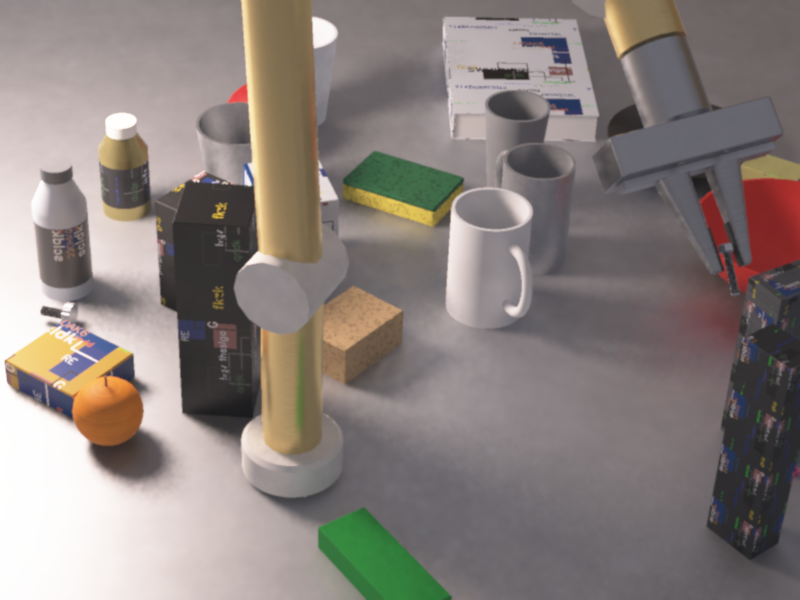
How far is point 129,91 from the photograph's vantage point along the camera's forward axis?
197.2cm

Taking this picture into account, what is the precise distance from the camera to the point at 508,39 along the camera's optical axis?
2.040 meters

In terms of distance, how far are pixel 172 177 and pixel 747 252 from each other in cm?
82.1

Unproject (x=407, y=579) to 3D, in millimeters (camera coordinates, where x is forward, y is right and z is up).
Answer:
(1315, 6, -216)

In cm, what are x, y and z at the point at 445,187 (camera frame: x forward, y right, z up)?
(177.9, 4.8, 11.8)

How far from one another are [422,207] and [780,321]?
46.9cm

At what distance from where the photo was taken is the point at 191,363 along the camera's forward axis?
1.469 m

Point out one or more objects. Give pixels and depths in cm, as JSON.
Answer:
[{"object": "box", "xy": [358, 333], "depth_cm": 154.3}, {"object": "sponge", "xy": [402, 188], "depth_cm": 177.5}]

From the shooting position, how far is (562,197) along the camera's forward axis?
1.654 m

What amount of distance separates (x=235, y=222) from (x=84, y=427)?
0.727 feet

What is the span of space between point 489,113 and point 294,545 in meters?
0.555

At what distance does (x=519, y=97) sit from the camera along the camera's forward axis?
1770 mm

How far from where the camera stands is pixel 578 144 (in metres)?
1.910

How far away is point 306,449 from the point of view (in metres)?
1.412

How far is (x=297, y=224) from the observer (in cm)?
128.1

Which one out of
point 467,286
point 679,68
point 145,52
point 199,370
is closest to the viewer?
point 679,68

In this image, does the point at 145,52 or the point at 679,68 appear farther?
the point at 145,52

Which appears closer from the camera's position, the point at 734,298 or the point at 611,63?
the point at 734,298
